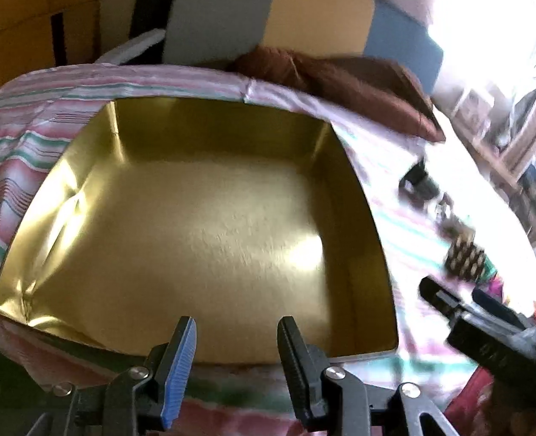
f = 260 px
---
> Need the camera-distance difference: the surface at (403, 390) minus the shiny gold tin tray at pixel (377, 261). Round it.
-5 inches.
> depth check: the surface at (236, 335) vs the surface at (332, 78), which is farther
The surface at (332, 78).
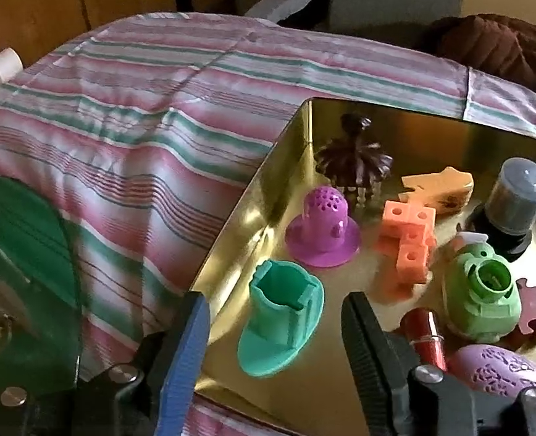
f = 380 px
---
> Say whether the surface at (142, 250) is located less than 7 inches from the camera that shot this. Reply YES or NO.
NO.
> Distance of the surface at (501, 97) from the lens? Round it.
16 inches.
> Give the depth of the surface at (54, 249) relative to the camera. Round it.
12 inches.
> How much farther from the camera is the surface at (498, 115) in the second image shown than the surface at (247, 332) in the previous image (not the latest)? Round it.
8 inches.
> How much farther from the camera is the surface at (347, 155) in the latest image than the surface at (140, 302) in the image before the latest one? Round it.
5 inches.
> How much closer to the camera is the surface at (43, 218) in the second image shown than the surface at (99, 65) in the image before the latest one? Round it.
5 inches.
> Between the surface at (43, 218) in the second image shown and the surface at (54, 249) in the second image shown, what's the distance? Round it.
2 inches.
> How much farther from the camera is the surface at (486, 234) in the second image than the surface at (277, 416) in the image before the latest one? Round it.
4 inches.
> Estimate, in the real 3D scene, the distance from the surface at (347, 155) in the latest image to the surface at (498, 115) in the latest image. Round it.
10 inches.
